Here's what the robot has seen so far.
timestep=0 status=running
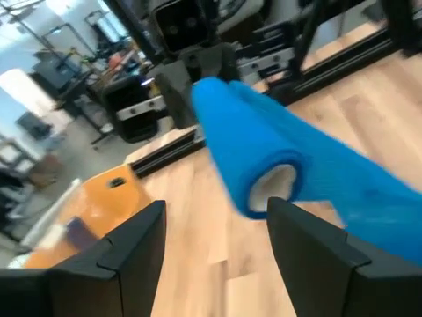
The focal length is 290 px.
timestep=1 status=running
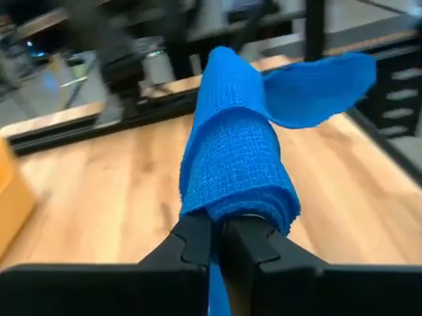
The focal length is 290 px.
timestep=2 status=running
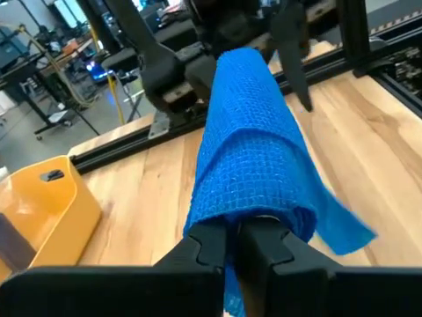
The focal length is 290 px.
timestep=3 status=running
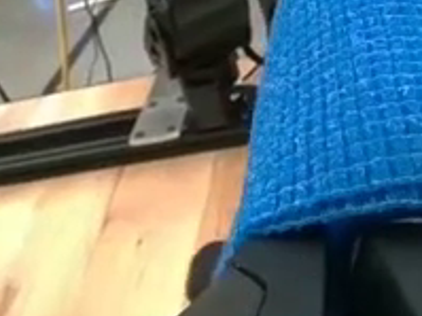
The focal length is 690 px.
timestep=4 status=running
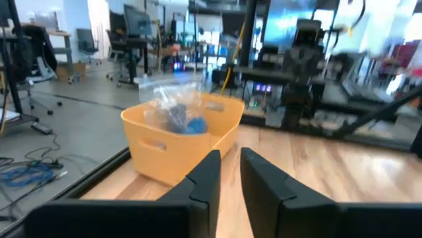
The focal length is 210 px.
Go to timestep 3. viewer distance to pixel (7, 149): 0.73 m
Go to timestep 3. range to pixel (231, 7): 0.57 m
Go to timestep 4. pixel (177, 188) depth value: 0.07 m
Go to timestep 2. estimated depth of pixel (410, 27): 0.53 m
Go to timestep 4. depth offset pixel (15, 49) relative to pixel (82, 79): -2.42 m
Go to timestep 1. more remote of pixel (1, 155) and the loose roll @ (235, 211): pixel (1, 155)
